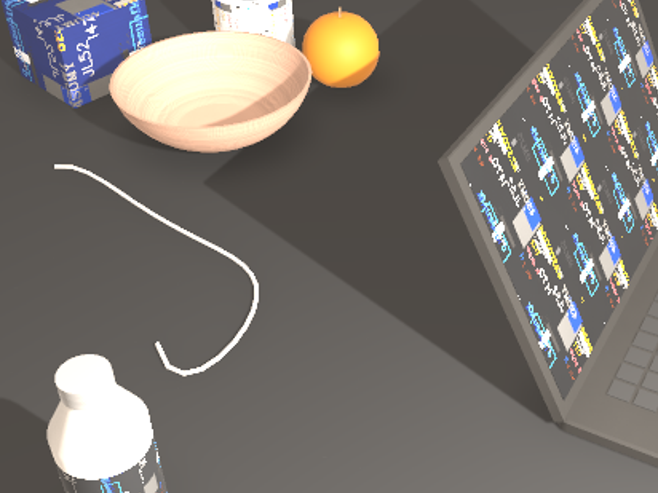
How far from the point at (x=152, y=407) is the bottle at (x=107, y=463)? In centimeters, please. Digits only.
15.6
How far from the bowl at (x=211, y=88) is the point at (x=8, y=70)? In centimeters, please. Digits only.
23.6
How far from the point at (x=270, y=0) is the point at (x=248, y=334)? In centimeters, please. Digits only.
43.2
How far from the point at (x=564, y=16) is the point at (x=483, y=35)? In centimeters, please. Digits only.
11.2
From where this photo was taken, how far away is the bowl at (x=211, y=88)? In centimeters, please. Digits only.
103.3
The point at (x=564, y=16) — depth? In centimeters, please. Digits only.
116.6
Where along the depth axis is the bottle at (x=107, y=463), counting from the camera? In centimeters, please. Digits only.
54.3
